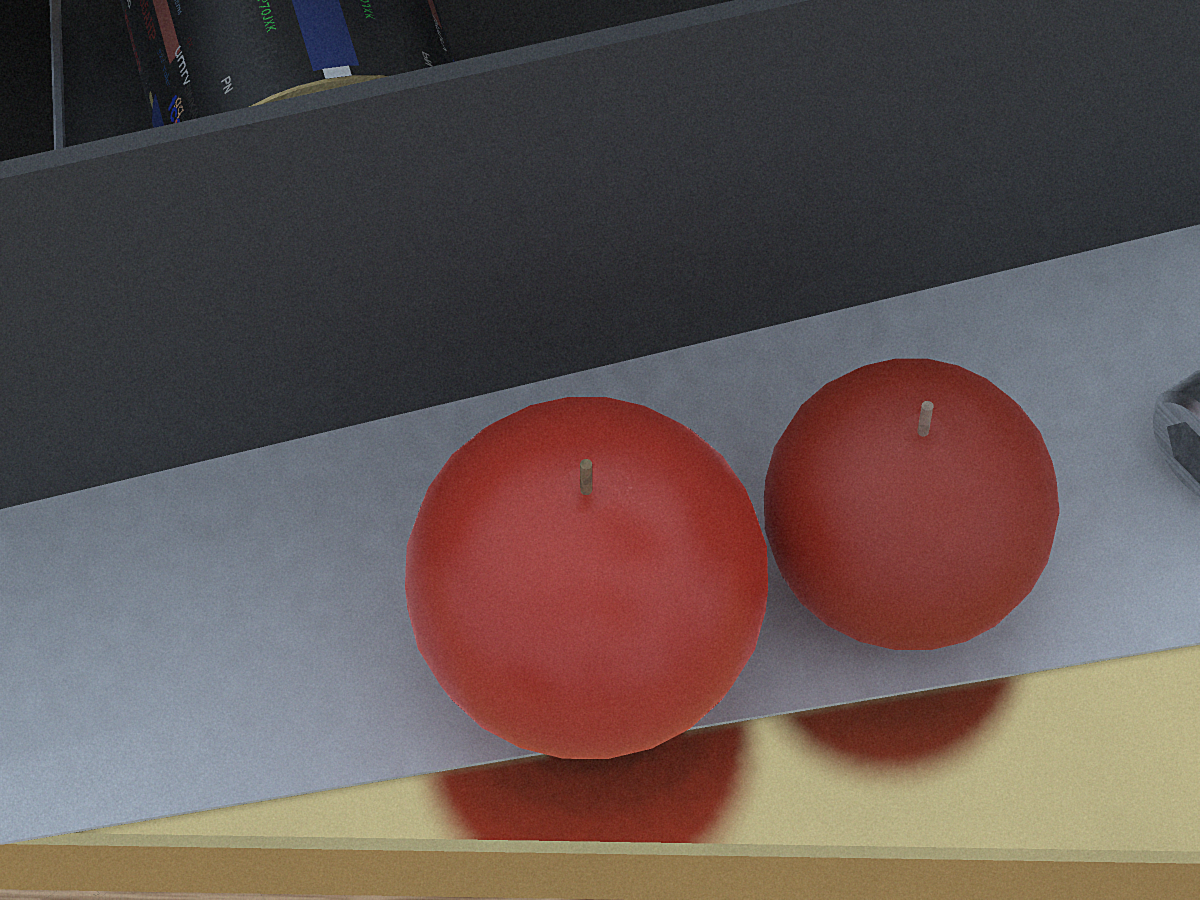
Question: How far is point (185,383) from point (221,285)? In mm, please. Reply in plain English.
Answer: Looks like 36mm.

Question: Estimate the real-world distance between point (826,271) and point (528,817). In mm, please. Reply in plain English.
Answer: Looks like 154mm.

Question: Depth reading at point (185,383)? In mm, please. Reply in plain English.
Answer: Roughly 673mm from the viewpoint.

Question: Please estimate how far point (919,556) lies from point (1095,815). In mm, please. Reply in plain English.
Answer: Estimated: 76mm.

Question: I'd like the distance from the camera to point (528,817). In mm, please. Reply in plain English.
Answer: Point (528,817) sits about 653mm away.

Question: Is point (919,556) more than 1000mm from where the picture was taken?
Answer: no

